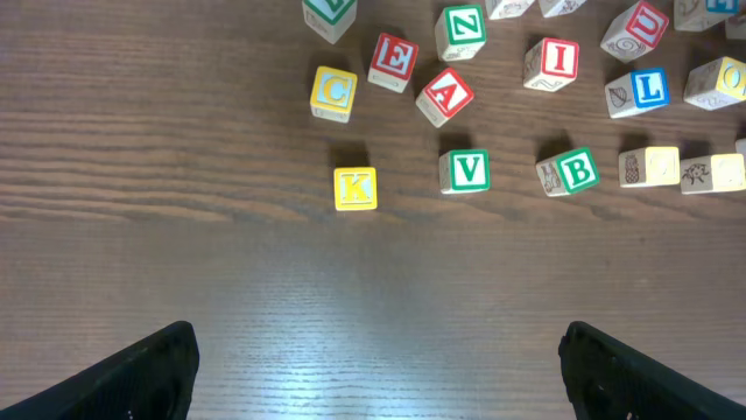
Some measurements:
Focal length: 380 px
Q1. In a horizontally flipped copy of this photo, is the wooden block near (335,85) to the right or left of the green-faced cube near (464,163)?
A1. Right

Q2. Scanning this photo from bottom to top, which do you reach first, the green-faced cube near (464,163) or the wooden block near (335,85)?
A2. The green-faced cube

Q3. After a horizontal flip of the picture, which one should I tell a viewer is the rightmost, the green-faced cube near (464,163) or the wooden block near (335,85)?
A3. The wooden block

